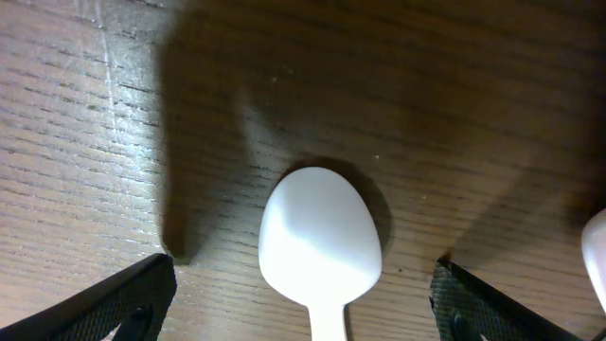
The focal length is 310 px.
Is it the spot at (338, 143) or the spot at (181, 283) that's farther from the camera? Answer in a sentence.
I think the spot at (181, 283).
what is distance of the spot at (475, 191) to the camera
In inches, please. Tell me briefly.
Close to 3.1 inches.
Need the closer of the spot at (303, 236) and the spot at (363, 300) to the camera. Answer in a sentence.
Pretty sure it's the spot at (303, 236).
